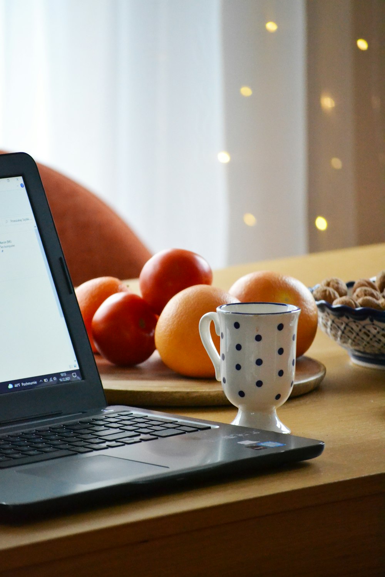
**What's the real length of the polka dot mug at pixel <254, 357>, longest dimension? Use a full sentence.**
End to end, the polka dot mug at pixel <254, 357> spans about 117 mm.

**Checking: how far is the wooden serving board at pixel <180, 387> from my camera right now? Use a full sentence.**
Along the camera's viewing axis, the wooden serving board at pixel <180, 387> is 1058 mm out.

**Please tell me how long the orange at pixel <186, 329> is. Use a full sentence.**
Physically, the orange at pixel <186, 329> is about 98 mm in length.

